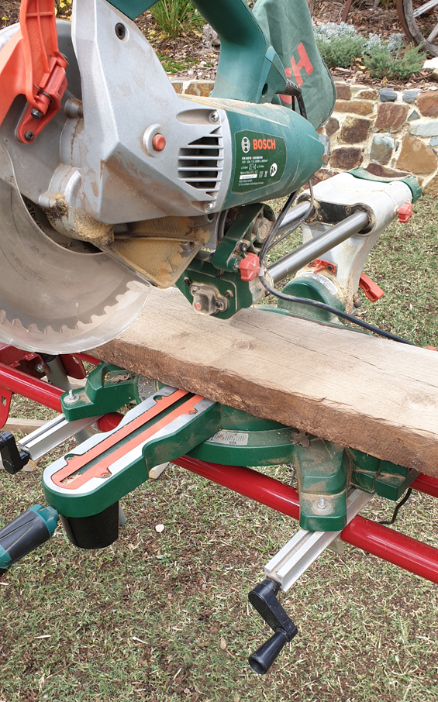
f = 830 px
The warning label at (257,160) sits 76.7 centimetres from the camera.
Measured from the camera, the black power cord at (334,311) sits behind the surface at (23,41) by 34.8 centimetres.
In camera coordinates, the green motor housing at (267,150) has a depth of 78.2 centimetres.
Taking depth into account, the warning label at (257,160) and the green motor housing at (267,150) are 2.2 centimetres apart.
